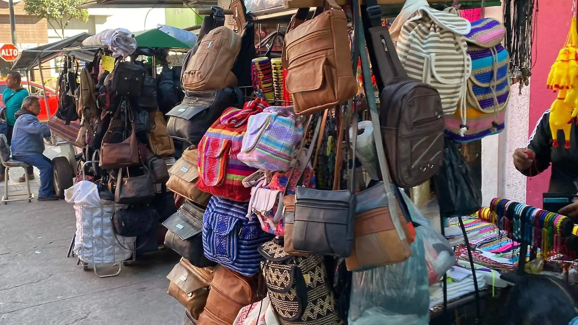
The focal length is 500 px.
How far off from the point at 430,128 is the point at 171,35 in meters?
4.52

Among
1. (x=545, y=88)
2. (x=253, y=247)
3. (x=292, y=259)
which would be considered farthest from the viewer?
(x=545, y=88)

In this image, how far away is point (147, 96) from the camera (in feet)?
17.1

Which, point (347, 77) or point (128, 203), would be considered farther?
point (128, 203)

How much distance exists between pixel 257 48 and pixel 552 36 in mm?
2869

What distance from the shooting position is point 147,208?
17.2 feet

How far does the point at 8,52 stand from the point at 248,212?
682 inches

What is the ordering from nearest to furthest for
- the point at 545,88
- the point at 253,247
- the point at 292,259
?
the point at 292,259 < the point at 253,247 < the point at 545,88

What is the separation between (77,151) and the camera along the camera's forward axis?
9.32 m

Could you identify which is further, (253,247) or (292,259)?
(253,247)

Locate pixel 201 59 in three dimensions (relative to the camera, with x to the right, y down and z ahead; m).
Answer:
(-0.51, -0.60, 2.89)

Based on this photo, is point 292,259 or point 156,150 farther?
point 156,150

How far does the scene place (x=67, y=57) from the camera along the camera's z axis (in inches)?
259

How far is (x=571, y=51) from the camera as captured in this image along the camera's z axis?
245cm

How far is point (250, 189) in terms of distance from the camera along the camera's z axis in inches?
106

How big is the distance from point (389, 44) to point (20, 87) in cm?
920

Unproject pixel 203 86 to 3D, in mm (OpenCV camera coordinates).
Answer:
(-494, -436, 2872)

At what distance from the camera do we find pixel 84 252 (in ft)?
16.9

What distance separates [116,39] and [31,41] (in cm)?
2782

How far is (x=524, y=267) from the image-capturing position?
2.50m

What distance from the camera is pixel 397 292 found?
2076mm

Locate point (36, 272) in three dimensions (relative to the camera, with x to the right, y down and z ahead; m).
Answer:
(-2.71, 1.17, 5.41)

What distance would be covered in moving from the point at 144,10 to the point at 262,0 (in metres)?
27.4
